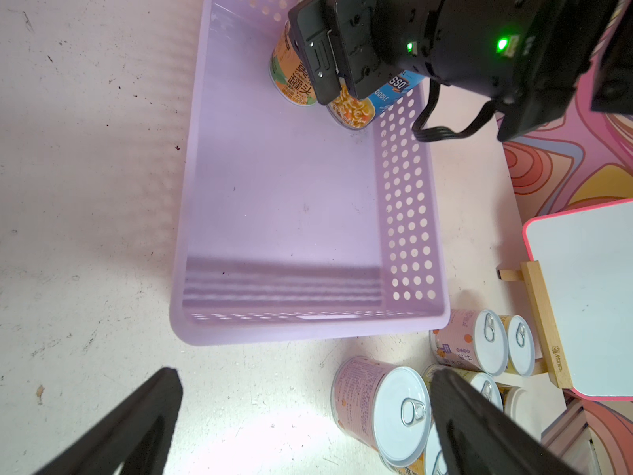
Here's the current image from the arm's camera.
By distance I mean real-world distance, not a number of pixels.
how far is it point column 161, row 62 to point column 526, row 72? approximately 28.5 centimeters
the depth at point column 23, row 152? approximately 17.9 centimeters
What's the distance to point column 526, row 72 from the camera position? approximately 13.9 centimeters
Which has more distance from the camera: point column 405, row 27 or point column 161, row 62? point column 161, row 62
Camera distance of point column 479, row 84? approximately 16.0 centimeters
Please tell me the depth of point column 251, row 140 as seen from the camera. approximately 27.8 centimeters
